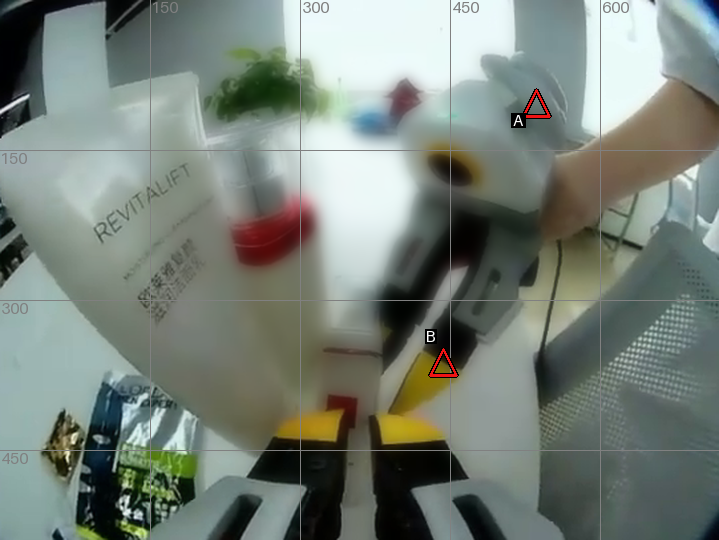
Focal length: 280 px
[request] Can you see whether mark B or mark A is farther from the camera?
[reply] Mark B.
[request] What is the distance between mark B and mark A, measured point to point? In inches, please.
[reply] 5.3 inches.
